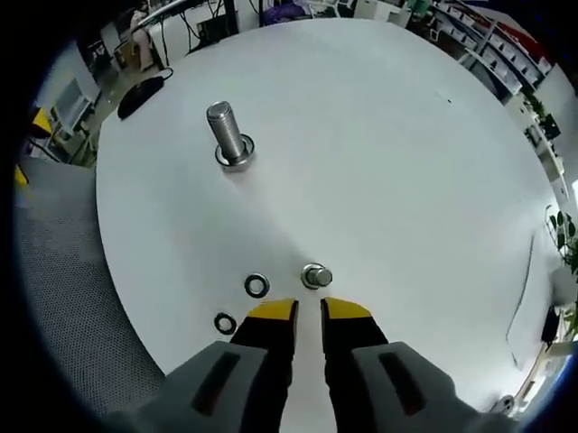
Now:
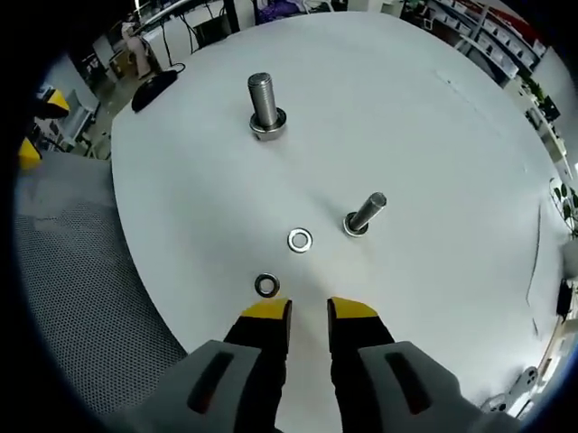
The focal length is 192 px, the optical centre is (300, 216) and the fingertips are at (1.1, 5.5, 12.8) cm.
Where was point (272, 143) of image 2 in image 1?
[238, 176]
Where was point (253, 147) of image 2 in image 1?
[219, 178]
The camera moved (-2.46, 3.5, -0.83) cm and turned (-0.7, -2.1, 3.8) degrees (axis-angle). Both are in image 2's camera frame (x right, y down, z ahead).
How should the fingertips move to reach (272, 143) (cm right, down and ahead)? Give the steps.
In image 1: (238, 176)
Lens distortion: small
With the camera's turn undone = (238, 176) rotated by (0.7, 2.1, -3.8) degrees = (243, 178)
Shift in y = 178 - 143 = 35 px
Pixels from centre = 178 - 216 = -38 px
Depth = (focal length * move down - pixels from centre * move ahead) / shift = (192 * 3.5 - (-38) * (-0.83)) / 35 = (672 - 31.54) / 35 = 640.46 / 35 = 18.3 cm
Right of the camera ~ -2.9 cm
Down from the camera ~ -7.3 cm
From the fingertips = (right, down, depth) - fingertips = (-2.9, -7.3, 18.3) - (1.1, 5.5, 12.8) = (-4.0, -12.8, 5.5) cm
Between the fingers? no
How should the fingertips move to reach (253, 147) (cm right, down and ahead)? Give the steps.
In image 1: (219, 178)
Lens distortion: too large to triangulate
Estimated depth ~ 17.4 cm
Right of the camera ~ -4.6 cm
Down from the camera ~ -6.7 cm
From the fingertips = (right, down, depth) - fingertips = (-4.6, -6.7, 17.4) - (1.1, 5.5, 12.8) = (-5.7, -12.2, 4.6) cm
Between the fingers? no
